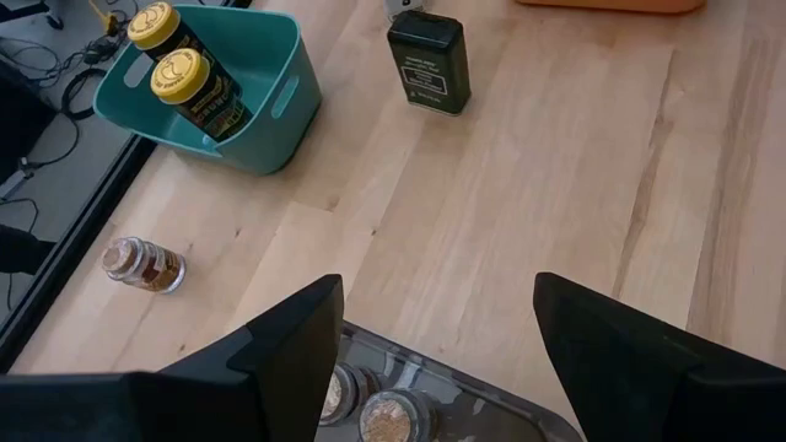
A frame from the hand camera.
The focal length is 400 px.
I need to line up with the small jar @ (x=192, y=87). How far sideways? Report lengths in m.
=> I'd say 0.177m left.
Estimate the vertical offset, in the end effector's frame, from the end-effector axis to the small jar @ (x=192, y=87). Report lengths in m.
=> The gripper should go 0.050m up.
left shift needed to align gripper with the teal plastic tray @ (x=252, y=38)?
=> Yes
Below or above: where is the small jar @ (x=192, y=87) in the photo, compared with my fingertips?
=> The small jar @ (x=192, y=87) appears above the fingertips in the photo.
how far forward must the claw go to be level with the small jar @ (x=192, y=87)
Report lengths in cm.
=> Around 24.2cm to go.
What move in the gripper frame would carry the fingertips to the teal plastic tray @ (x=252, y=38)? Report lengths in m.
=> Move 0.159m left, 0.096m up and 0.350m forward.
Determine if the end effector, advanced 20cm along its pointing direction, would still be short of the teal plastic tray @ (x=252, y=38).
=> Yes
